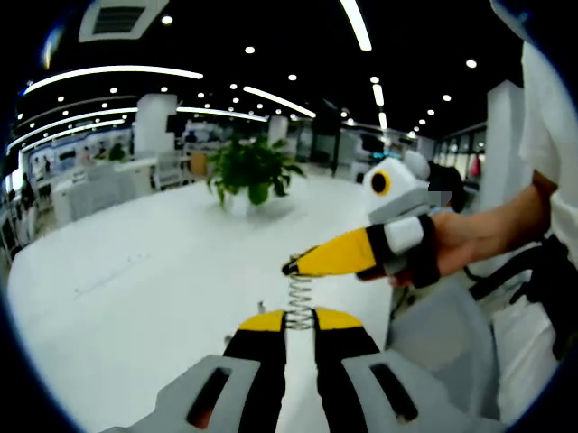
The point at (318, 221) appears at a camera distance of 0.75 m.
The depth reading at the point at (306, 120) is 5.10 m.
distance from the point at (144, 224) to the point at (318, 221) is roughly 0.68 m
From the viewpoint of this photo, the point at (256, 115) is 5.21 m away.
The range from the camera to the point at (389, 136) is 4.83 m.
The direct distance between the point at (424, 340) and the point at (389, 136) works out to 5.95 m.
